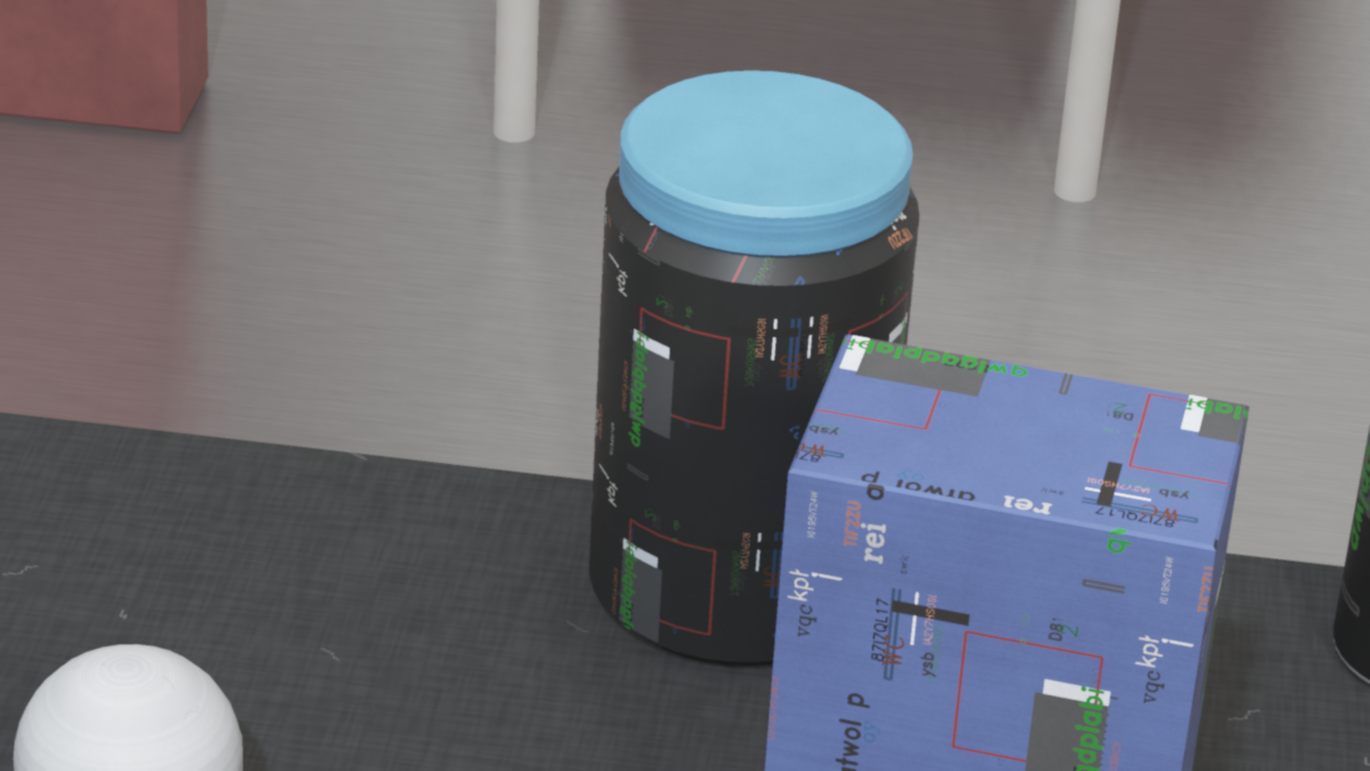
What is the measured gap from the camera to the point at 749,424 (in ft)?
3.184

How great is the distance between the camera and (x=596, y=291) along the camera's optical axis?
235.7 cm

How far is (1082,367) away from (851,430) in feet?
4.930

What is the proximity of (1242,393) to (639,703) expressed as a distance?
1.339 m

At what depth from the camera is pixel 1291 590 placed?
41.88 inches

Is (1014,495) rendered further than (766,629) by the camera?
No

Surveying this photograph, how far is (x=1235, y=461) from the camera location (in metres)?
0.820

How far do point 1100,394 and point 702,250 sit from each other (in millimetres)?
148

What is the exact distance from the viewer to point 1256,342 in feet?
7.692

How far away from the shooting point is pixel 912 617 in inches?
32.31

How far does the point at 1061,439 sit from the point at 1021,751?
7.1 centimetres

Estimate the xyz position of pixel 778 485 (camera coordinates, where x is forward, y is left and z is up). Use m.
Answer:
(0.982, -0.025, -0.026)

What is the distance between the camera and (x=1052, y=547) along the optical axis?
2.630 feet

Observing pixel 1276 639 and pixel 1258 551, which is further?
pixel 1258 551

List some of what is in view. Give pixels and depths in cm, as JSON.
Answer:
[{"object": "jar", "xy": [732, 337], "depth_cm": 95.7}]

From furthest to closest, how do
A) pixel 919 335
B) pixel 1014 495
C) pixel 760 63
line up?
pixel 760 63
pixel 919 335
pixel 1014 495

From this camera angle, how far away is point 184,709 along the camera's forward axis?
0.911 metres

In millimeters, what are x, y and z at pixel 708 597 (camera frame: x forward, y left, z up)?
(1002, -6, -57)
